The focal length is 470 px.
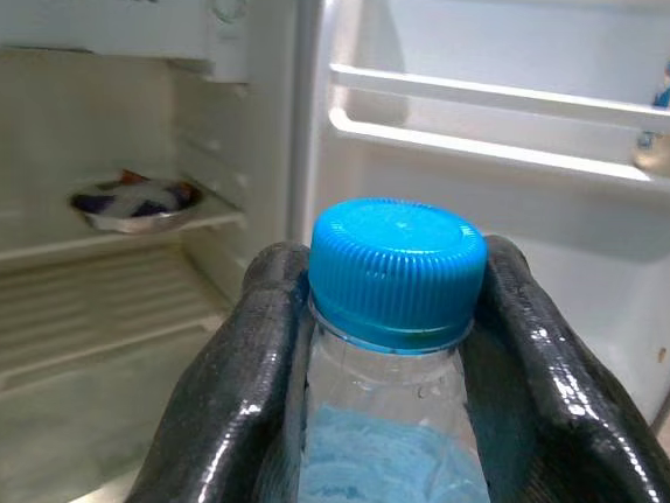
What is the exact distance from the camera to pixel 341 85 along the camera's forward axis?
0.426 m

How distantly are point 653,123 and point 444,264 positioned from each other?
37.4cm

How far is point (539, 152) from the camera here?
40.5 centimetres

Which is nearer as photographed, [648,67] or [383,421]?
[383,421]

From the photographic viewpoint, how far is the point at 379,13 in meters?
0.435

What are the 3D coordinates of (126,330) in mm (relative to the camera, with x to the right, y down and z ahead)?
(-300, 114, 675)

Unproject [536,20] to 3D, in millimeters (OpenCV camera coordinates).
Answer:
(173, -199, 393)

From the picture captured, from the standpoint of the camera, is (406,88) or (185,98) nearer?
(406,88)

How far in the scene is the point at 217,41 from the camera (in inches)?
22.00

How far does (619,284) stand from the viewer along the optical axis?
45.7cm

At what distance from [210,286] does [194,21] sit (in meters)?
0.419

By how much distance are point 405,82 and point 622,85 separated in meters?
0.185

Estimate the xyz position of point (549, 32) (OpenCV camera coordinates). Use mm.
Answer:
(184, -189, 393)

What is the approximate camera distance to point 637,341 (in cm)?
43.6

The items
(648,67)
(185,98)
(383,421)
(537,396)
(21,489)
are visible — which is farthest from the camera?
(185,98)

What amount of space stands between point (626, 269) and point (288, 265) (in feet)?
1.522

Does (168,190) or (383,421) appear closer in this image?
(383,421)

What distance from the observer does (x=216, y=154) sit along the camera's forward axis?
0.689 m

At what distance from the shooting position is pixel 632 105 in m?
0.353

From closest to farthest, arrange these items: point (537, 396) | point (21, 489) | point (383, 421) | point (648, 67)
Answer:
point (537, 396) < point (383, 421) < point (648, 67) < point (21, 489)

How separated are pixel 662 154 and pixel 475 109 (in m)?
0.153

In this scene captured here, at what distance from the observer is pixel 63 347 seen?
2.074 ft

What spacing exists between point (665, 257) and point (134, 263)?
767 mm
